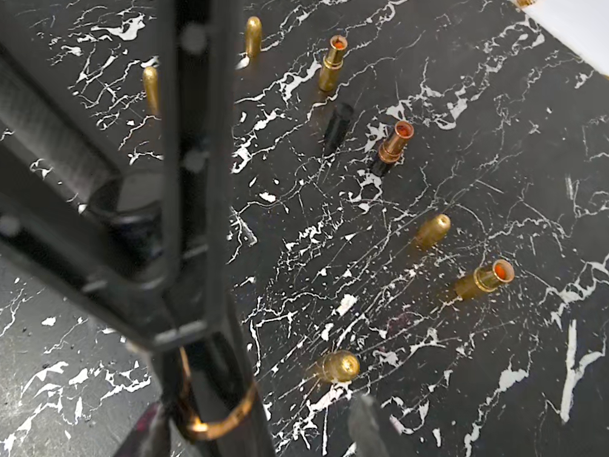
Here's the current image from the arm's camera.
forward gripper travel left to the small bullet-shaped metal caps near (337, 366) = 13.0 centimeters.
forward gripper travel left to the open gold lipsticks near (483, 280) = 19.8 centimeters.
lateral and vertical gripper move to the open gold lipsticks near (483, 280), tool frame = 17.2 centimeters to the right, 11.9 centimeters down.
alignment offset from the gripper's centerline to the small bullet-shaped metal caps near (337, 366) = 4.7 centimeters to the right, 13.2 centimeters down.
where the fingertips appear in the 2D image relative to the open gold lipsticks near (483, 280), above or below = Below.
